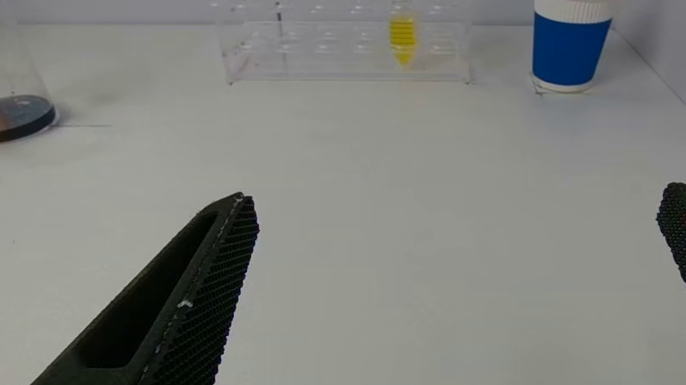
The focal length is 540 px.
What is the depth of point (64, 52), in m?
0.580
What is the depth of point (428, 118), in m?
0.462
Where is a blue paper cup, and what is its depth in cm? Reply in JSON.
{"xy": [574, 16], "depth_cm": 45.4}
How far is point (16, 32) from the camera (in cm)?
40.7
